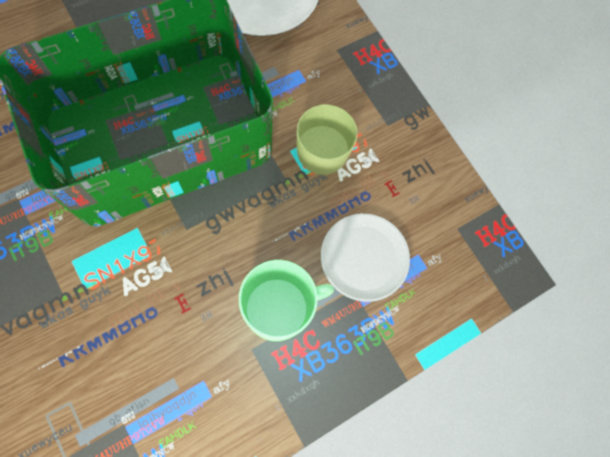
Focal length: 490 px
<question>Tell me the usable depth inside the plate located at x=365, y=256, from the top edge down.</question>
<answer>1 centimeter.</answer>
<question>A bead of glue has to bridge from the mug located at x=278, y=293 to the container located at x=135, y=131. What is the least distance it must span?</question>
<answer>17 centimeters.</answer>
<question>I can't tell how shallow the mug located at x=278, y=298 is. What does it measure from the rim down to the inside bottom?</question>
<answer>11 centimeters.</answer>
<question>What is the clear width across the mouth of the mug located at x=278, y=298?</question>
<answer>9 centimeters.</answer>
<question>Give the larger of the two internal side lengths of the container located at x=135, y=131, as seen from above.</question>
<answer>30 centimeters.</answer>
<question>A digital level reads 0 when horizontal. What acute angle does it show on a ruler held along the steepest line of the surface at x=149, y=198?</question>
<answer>90 deg.</answer>
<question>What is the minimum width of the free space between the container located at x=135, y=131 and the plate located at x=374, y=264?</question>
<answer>15 centimeters.</answer>
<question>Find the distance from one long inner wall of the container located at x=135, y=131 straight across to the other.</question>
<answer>21 centimeters.</answer>
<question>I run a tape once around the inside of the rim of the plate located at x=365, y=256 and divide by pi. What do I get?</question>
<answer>13 centimeters.</answer>
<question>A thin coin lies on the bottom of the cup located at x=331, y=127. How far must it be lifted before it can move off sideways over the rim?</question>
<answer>6 centimeters.</answer>
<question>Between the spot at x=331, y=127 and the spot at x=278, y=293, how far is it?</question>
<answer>28 centimeters.</answer>
